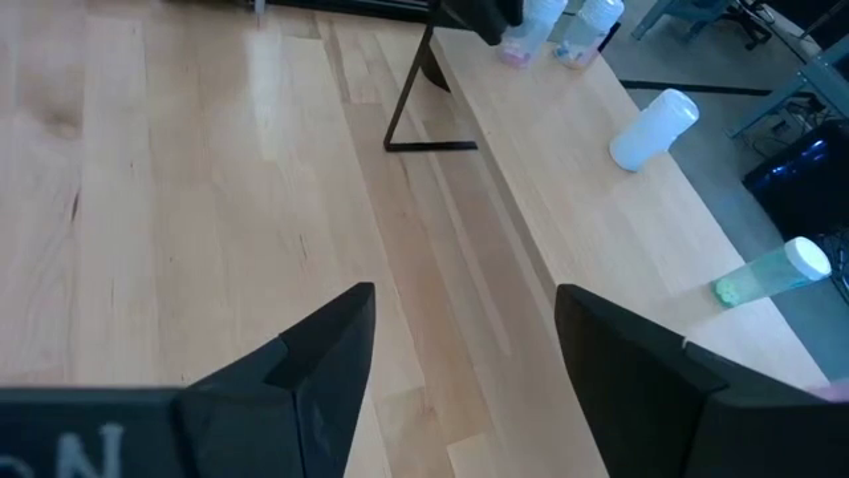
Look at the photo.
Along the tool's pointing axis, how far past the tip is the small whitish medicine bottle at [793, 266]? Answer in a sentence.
Along the tool axis, the small whitish medicine bottle at [793, 266] sits beyond the tool tip by 14.6 centimetres.

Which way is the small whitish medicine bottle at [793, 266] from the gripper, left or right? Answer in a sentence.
With the gripper as reference, the small whitish medicine bottle at [793, 266] sits to the right.

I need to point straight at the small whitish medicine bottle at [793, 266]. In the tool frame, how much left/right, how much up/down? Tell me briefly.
Shift 22.0 centimetres to the right and 5.6 centimetres down.

